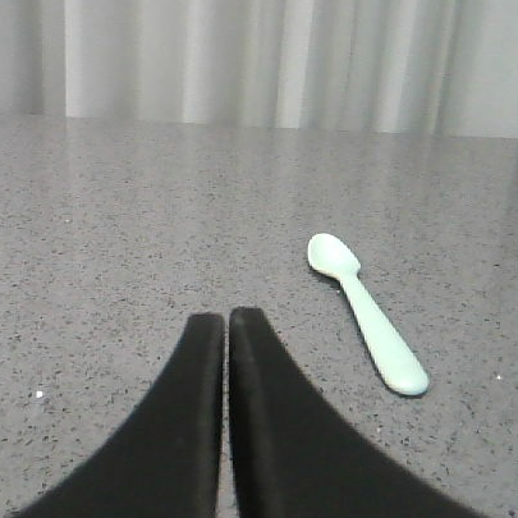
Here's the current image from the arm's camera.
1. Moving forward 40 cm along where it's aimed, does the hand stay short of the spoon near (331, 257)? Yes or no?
No
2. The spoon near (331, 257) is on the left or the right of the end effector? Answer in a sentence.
To grasp the spoon near (331, 257), the jaws have to slide right.
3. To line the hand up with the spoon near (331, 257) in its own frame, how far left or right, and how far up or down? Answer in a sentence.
The sideways and vertical offset from the gripper's axis to the spoon near (331, 257) is 7.7 cm to the right and 12.2 cm down.
